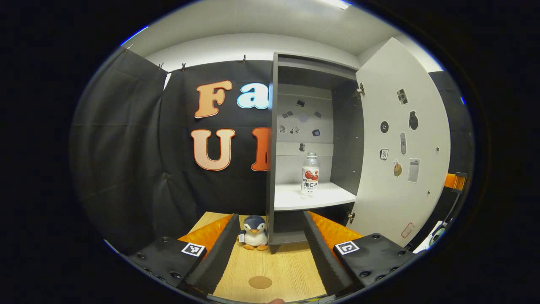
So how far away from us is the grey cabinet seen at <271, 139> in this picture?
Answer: Looks like 39.8 centimetres.
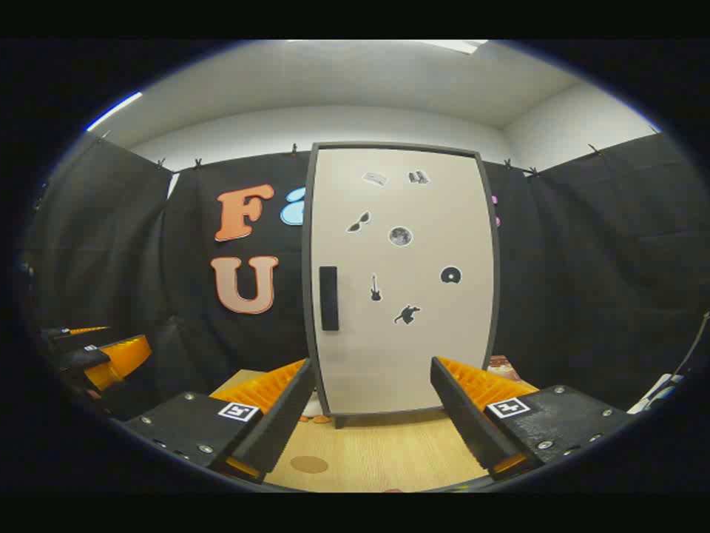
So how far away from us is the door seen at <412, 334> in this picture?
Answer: Looks like 40.8 centimetres.
